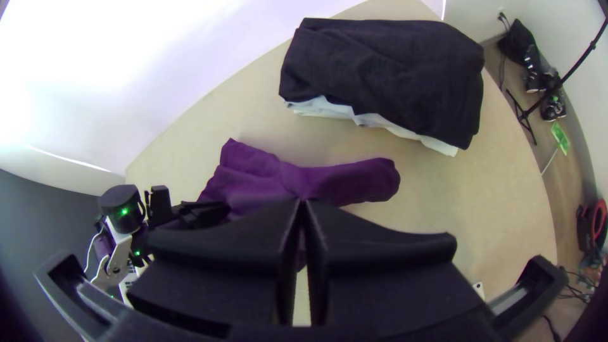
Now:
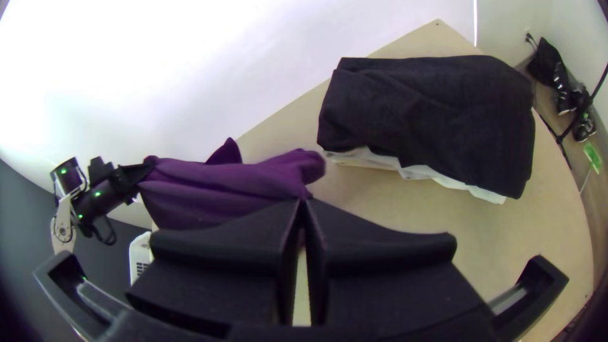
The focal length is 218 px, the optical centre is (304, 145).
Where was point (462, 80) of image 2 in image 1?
[412, 41]
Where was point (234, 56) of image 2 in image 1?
[202, 17]
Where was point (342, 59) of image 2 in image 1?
[304, 19]
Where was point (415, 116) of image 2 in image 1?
[367, 69]
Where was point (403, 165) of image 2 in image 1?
[356, 113]
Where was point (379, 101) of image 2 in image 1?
[334, 56]
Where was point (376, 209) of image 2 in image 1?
[334, 156]
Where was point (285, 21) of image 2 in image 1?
out of view
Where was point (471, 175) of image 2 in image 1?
[419, 124]
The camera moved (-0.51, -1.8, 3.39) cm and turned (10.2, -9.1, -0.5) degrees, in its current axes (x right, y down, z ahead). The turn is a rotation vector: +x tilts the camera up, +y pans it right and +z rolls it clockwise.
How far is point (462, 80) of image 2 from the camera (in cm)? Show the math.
Match in image 1: (412, 41)
Lens distortion: too large to triangulate
Depth by eye: about 20.7 cm
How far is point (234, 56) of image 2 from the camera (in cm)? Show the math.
Match in image 1: (202, 17)
Lens distortion: too large to triangulate
Depth by eye: about 52.1 cm
